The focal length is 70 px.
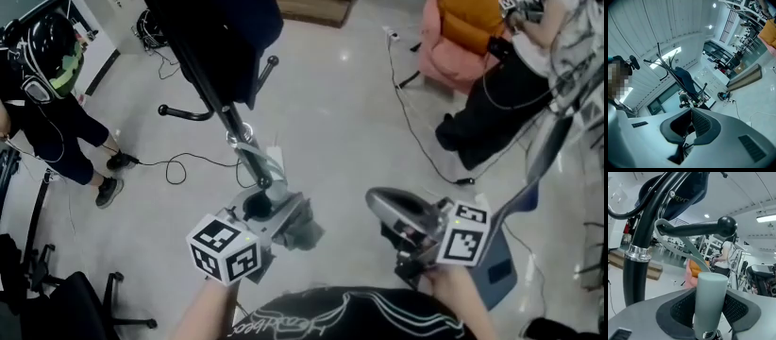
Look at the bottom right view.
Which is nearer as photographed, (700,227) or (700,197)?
(700,227)

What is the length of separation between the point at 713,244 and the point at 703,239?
55.3cm

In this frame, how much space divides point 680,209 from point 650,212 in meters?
0.060

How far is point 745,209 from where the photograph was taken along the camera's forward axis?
4.593 ft

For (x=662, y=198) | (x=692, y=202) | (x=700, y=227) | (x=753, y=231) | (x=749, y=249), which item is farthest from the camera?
(x=749, y=249)

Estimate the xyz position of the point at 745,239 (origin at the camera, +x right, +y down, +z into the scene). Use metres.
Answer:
(2.827, -0.912, 2.888)

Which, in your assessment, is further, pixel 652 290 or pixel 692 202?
pixel 652 290

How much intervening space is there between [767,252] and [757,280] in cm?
469.3

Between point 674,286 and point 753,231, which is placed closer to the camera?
point 674,286

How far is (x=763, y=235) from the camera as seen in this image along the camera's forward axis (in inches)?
77.70

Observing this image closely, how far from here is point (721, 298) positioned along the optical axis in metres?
0.075

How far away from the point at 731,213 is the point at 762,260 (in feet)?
10.789

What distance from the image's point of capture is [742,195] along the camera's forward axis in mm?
1111

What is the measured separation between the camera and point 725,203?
1697mm

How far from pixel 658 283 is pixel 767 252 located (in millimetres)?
5212

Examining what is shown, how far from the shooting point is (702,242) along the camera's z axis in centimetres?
241.2

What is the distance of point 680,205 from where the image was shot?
0.125 meters

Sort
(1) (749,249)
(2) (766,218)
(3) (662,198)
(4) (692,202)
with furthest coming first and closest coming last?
(1) (749,249)
(2) (766,218)
(4) (692,202)
(3) (662,198)

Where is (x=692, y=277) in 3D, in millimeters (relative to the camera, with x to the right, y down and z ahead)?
(11, 477, 1516)

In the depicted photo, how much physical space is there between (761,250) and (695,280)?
431.0 cm

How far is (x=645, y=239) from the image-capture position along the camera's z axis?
0.380 ft

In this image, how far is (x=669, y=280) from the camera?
1.881 meters

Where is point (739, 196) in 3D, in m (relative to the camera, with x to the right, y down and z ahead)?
(1.168, -1.621, 1.177)
